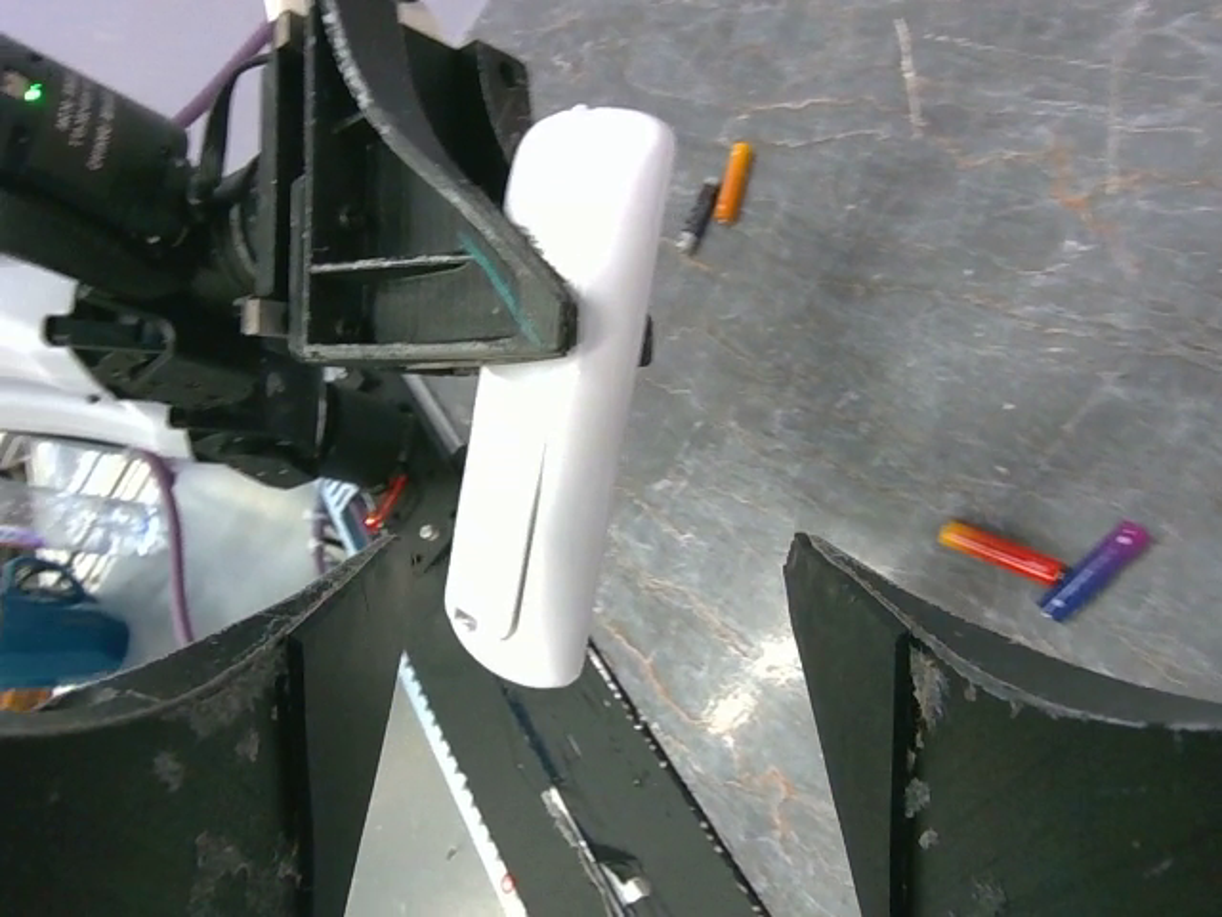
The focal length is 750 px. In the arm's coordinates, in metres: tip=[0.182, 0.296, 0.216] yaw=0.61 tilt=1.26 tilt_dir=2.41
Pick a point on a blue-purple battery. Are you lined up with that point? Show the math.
Blue-purple battery: pixel (1127, 539)
Where the gripper would land, going straight down: (890, 620)
Gap right in the picture ~ 0.087 m
Gap up in the picture ~ 0.021 m
Picture right, in the arm's axes = (cos(yaw), sin(yaw)) = (cos(0.61), sin(0.61)) = (0.820, 0.573)
Picture up, in the arm's axes = (-sin(yaw), cos(yaw)) = (-0.573, 0.820)
Move = gap right * picture right + gap up * picture up = 0.087 * (0.820, 0.573) + 0.021 * (-0.573, 0.820) = (0.059, 0.067) m
Goal = tip + move = (0.182, 0.296) + (0.059, 0.067) = (0.241, 0.363) m
Length of the move = sqrt(0.059**2 + 0.067**2) = 0.089 m
Lined up (within 0.02 m)? 0.089 >= 0.02, so no
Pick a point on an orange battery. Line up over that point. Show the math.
Orange battery: pixel (732, 191)
Where the gripper would land, going straight down: (890, 620)
Gap right in the picture ~ -0.052 m
Gap up in the picture ~ 0.226 m
Picture right, in the arm's axes = (cos(yaw), sin(yaw)) = (cos(0.61), sin(0.61)) = (0.820, 0.573)
Picture up, in the arm's axes = (-sin(yaw), cos(yaw)) = (-0.573, 0.820)
Move = gap right * picture right + gap up * picture up = -0.052 * (0.820, 0.573) + 0.226 * (-0.573, 0.820) = (-0.172, 0.156) m
Goal = tip + move = (0.182, 0.296) + (-0.172, 0.156) = (0.010, 0.452) m
Length of the move = sqrt((-0.172)**2 + 0.156**2) = 0.232 m
Already lined up (within 0.02 m)? 0.232 >= 0.02, so no
